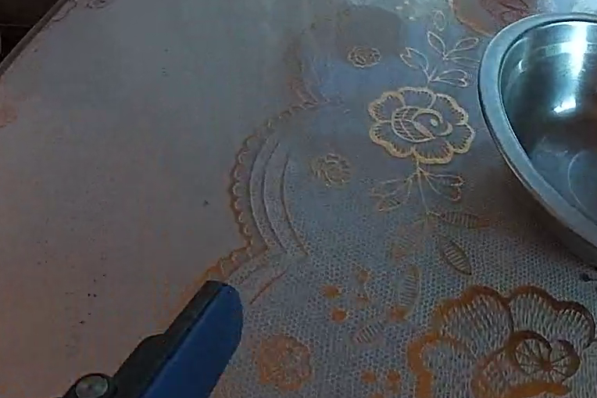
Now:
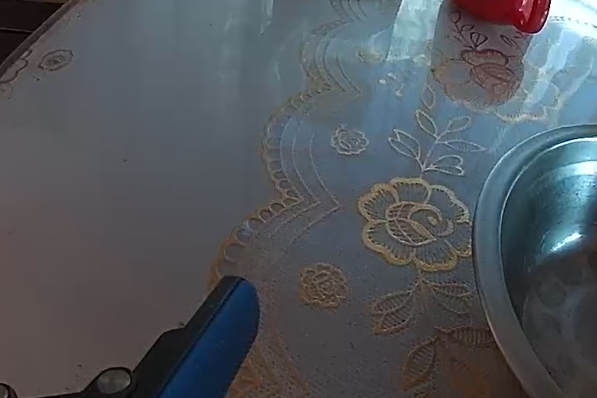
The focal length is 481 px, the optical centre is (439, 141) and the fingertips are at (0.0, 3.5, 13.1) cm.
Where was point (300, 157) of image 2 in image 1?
[319, 69]
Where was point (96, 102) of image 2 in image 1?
[138, 31]
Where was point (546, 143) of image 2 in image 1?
[539, 23]
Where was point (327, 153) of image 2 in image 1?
[343, 66]
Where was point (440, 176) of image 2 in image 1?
[444, 86]
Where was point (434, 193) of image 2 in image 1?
[437, 100]
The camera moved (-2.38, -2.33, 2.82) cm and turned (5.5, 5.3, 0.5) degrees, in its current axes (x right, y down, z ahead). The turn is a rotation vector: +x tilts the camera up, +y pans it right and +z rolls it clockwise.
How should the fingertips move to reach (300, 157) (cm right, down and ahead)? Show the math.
Same point in image 1: (319, 69)
Lens distortion: too large to triangulate
Depth ~ 23.6 cm
Right of the camera ~ -7.0 cm
Down from the camera ~ 0.8 cm
Offset = (right, down, depth) - fingertips = (-7.0, 0.8, 23.6) - (0.0, 3.5, 13.1) = (-7.0, -2.7, 10.5) cm
Is that point where the fingertips would close? no
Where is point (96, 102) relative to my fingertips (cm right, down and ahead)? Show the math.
Same point in image 1: (138, 31)
Lens distortion: too large to triangulate
Depth ~ 22.5 cm
Right of the camera ~ -19.8 cm
Down from the camera ~ -2.3 cm
Offset = (right, down, depth) - fingertips = (-19.8, -2.3, 22.5) - (0.0, 3.5, 13.1) = (-19.8, -5.8, 9.4) cm
Is that point where the fingertips would close? no
